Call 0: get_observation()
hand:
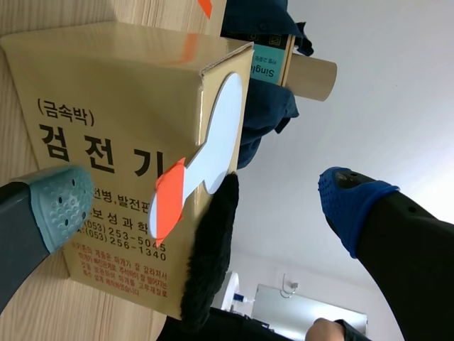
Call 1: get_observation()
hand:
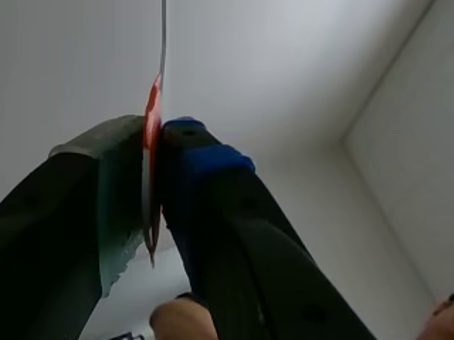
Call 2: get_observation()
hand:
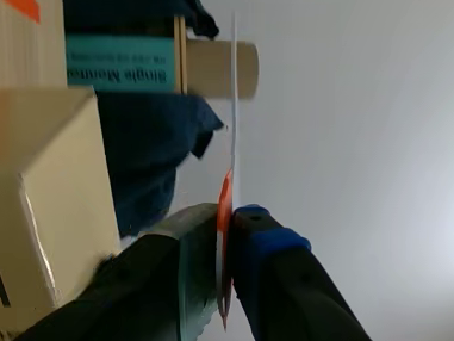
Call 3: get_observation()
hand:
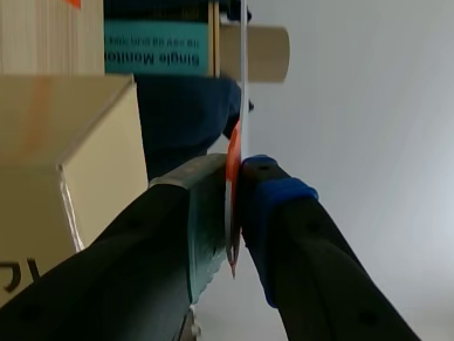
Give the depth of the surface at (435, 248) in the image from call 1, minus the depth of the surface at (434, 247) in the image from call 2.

33 inches

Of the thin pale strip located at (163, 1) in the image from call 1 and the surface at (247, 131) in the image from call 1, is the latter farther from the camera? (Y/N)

Y

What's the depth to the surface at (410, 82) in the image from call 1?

92 inches

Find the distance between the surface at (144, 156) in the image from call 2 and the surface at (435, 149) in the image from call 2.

42 inches

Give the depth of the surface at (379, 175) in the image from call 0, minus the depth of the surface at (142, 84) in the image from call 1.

-15 inches

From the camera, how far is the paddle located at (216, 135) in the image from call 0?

6 inches

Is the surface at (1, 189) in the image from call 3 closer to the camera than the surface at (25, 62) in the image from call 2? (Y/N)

Y

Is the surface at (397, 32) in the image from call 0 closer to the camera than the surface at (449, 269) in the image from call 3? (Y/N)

Y

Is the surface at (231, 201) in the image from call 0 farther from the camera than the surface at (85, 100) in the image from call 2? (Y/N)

N

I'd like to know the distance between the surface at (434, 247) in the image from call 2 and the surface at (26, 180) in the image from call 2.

72 inches

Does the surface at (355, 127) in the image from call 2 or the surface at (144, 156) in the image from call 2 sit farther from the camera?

the surface at (355, 127) in the image from call 2

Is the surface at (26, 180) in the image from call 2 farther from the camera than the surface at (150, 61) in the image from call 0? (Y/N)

Y

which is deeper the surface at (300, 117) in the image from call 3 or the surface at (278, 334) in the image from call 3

the surface at (278, 334) in the image from call 3

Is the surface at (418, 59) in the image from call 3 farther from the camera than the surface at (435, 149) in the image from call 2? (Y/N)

N

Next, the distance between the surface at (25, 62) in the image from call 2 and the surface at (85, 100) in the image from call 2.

9 inches

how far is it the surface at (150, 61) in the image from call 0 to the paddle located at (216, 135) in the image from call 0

2 inches

